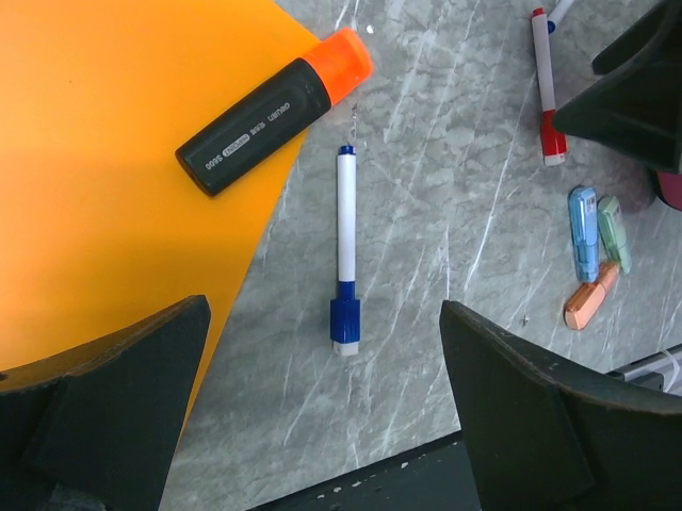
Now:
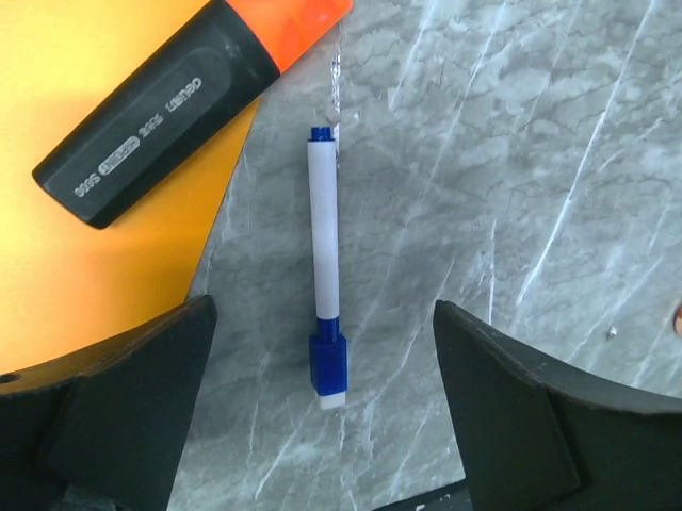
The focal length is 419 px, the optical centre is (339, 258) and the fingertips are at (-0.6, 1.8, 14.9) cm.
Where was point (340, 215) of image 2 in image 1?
[356, 207]
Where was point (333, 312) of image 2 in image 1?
[351, 276]
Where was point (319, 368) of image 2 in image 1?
[341, 322]
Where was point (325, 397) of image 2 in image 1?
[345, 345]
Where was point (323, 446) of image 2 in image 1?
[336, 398]
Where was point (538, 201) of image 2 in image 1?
[473, 215]
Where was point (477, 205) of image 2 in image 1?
[437, 213]
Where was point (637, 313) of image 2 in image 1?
[540, 306]
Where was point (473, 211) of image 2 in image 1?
[434, 217]
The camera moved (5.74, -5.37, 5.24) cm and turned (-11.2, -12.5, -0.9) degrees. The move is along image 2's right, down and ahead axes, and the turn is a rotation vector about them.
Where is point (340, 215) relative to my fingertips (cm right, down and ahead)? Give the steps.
Match in image 1: (356, 207)
Lens distortion: small
Corrected for the turn = (356, 207) rotated by (11.2, 12.5, 0.9) degrees = (455, 118)
Shift in x = 455 − 340 = 115 px
Pixels from centre = 455 − 339 = 116 px
Depth = (focal length × move right − pixels from centre × move ahead) ÷ shift = (419 × 5.74 − 116 × 5.24) ÷ 115 = (2405.06 − 607.84) ÷ 115 = 1797.22 ÷ 115 = 15.6 cm
Right of the camera = (x − centre x) × depth ÷ focal length = (340 − 339) × 15.6 ÷ 419 = 0.0 cm
Down from the camera = (y − centre y) × depth ÷ focal length = (215 − 258) × 15.6 ÷ 419 = -1.6 cm
From the fingertips = (right, down, depth) − fingertips = (0.0, -1.6, 15.6) − (-0.6, 1.8, 14.9) = (0.6, -3.4, 0.7) cm
Between the fingers? no
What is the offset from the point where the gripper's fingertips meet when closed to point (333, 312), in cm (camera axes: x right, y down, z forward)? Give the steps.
Match in image 1: (351, 276)
Lens distortion: small
Corrected for the turn = (351, 276) rotated by (11.2, 12.5, 0.9) degrees = (446, 193)
Shift in y = 193 − 312 = -119 px
Pixels from centre = 193 − 258 = -65 px
Depth = (focal length × move down − pixels from centre × move ahead) ÷ shift = (419 × (-5.37) − (-65) × 5.24) ÷ (-119) = (-2250.03 − (-340.6)) ÷ (-119) = -1909.43 ÷ (-119) = 16.0 cm
Right of the camera = (x − centre x) × depth ÷ focal length = (333 − 339) × 16.0 ÷ 419 = -0.2 cm
Down from the camera = (y − centre y) × depth ÷ focal length = (312 − 258) × 16.0 ÷ 419 = 2.1 cm
From the fingertips = (right, down, depth) − fingertips = (-0.2, 2.1, 16.0) − (-0.6, 1.8, 14.9) = (0.4, 0.3, 1.1) cm
Between the fingers? maybe
